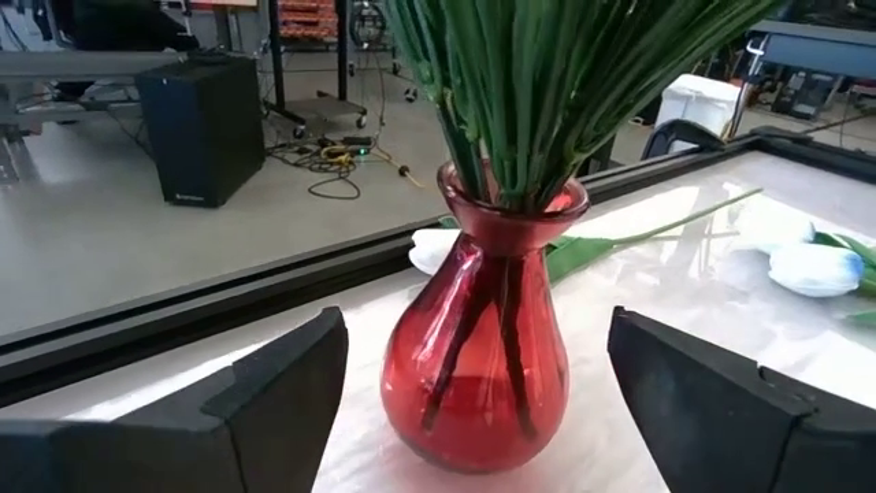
the white flower at 816,269 lateral side relative to the gripper = right
gripper line-up move for the vase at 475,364 (m) = 0.000 to the left and 0.022 down
axial distance tip to the vase (m) = 0.017
fingertips to the white flower at 816,269 along approach axis (m) = 0.161
